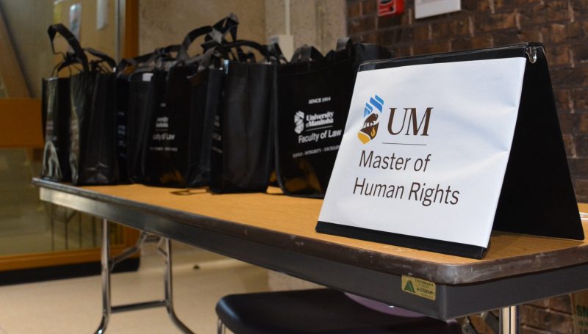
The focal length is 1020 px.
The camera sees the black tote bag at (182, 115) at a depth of 2.5 m.
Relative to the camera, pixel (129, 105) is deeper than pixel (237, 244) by 1.0 m.
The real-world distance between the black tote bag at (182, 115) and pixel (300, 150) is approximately 0.4 m.
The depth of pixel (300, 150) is 2.2 m.
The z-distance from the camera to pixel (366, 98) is 1.6 m.
